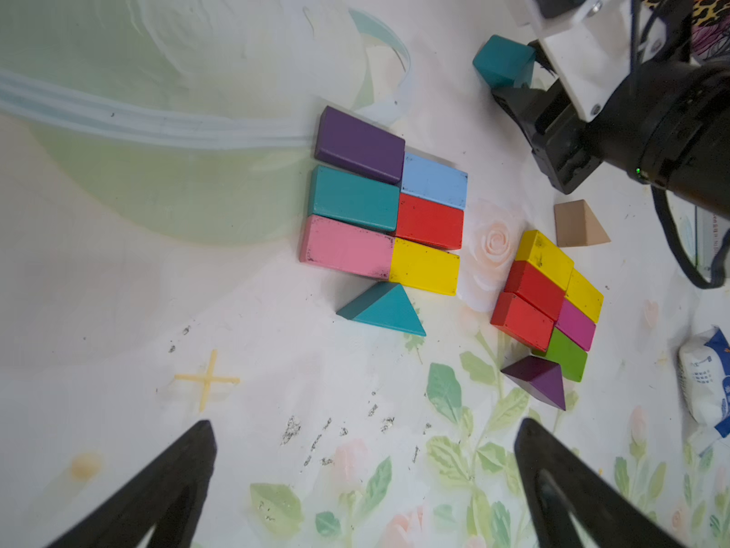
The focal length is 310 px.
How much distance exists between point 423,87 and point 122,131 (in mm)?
204

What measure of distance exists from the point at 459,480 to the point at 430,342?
0.11 metres

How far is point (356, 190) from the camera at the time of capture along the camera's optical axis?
0.655 ft

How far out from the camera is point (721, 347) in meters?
0.40

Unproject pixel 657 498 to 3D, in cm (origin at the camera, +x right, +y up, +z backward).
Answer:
(37.5, -26.9, -39.5)

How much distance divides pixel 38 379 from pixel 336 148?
0.19 m

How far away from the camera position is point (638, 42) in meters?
0.17

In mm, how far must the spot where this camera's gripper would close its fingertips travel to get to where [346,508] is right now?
157

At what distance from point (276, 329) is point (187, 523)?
11.4cm

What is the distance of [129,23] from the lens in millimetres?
162

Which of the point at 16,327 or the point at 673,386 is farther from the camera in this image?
the point at 673,386

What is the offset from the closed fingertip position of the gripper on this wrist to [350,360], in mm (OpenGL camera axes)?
(-11, -8, -118)

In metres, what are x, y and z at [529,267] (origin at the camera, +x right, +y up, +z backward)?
(0.148, 0.006, -0.273)

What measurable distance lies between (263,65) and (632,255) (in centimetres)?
44.8

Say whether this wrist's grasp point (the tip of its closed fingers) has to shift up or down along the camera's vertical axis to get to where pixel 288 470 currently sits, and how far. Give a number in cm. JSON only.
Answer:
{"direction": "down", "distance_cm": 6.8}

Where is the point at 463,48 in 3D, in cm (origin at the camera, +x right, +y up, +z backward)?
(8.6, 18.3, -26.0)

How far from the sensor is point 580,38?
0.562 ft

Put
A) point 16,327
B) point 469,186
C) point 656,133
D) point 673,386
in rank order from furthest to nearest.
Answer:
point 673,386, point 469,186, point 656,133, point 16,327

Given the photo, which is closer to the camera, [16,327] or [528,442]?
[528,442]

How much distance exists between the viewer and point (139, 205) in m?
0.16

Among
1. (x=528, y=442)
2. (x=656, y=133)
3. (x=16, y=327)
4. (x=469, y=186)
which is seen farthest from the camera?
(x=469, y=186)

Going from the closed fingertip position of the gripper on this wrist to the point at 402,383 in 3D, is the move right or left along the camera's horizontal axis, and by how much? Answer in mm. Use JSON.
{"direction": "right", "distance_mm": 27}

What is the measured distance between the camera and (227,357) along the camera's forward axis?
0.598 ft

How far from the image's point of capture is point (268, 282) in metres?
0.19

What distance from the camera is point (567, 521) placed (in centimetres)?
8.1

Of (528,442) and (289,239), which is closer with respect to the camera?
(528,442)

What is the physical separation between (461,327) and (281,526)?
0.590ft
